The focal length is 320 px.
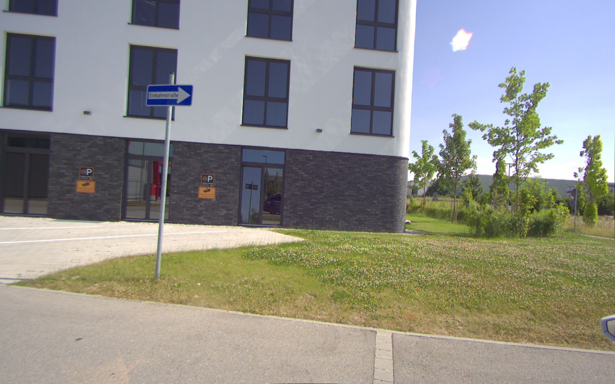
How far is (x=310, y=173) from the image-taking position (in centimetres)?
1190

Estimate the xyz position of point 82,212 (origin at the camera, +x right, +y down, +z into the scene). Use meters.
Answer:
(-7.95, 0.60, 11.04)

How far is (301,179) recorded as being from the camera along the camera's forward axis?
11.8 m

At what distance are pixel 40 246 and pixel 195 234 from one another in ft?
10.9

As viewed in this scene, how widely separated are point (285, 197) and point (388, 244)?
4884 mm

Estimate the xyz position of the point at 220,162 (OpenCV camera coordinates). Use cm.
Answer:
(-325, -111, 1152)

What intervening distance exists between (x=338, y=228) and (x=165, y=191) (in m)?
6.42

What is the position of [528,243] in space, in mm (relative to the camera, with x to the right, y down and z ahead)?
(6441, 1377, 9277)

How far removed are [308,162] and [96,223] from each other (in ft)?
23.5

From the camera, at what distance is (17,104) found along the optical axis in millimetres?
10834

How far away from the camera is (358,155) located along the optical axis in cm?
1205

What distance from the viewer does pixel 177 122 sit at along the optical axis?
37.3 feet

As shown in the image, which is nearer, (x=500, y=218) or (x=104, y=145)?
(x=104, y=145)

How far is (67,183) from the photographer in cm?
1098

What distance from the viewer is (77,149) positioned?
11.0 metres

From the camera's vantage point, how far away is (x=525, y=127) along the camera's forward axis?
40.6 feet

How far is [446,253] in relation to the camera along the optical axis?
7.26 meters

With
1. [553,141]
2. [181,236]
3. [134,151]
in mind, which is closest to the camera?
[181,236]

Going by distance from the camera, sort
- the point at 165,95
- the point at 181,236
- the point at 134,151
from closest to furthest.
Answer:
the point at 165,95, the point at 181,236, the point at 134,151

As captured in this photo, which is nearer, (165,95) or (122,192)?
(165,95)

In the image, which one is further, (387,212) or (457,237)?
(387,212)

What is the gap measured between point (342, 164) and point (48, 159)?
10.3 meters

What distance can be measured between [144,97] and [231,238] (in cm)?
437
